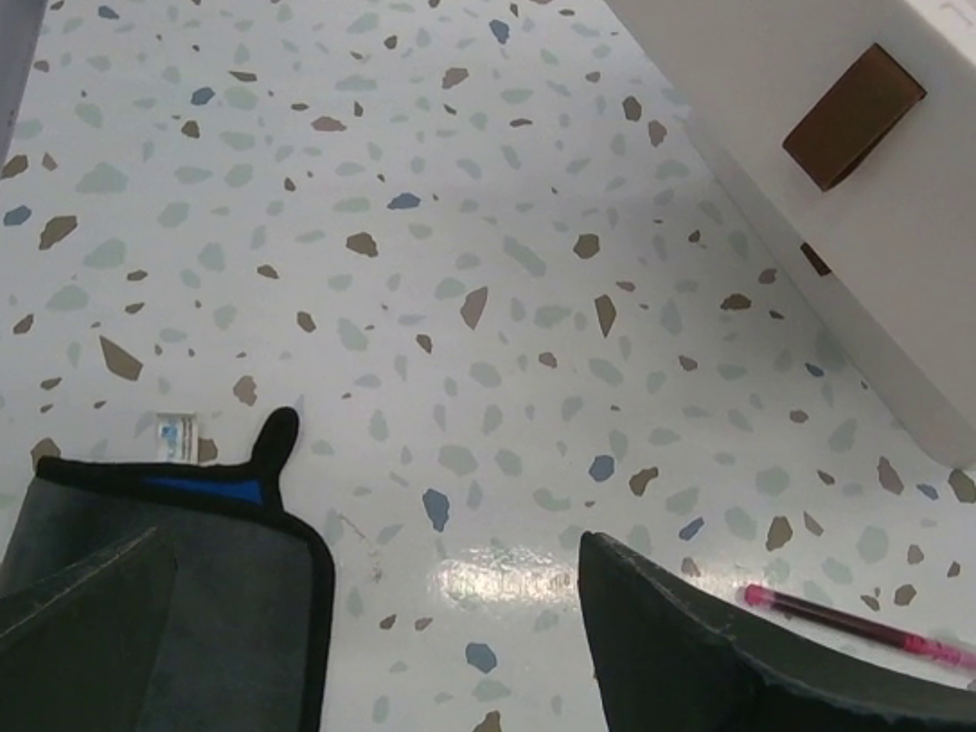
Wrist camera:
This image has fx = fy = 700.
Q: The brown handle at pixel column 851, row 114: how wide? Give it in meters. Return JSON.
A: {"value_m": 0.020}
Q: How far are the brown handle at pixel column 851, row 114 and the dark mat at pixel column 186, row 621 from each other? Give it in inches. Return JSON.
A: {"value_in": 12.3}
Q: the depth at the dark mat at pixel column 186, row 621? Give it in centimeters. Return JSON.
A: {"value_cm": 31.9}
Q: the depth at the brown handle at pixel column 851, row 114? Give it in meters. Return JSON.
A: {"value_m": 0.197}
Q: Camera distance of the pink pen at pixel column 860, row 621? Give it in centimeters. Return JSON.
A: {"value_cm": 33.8}
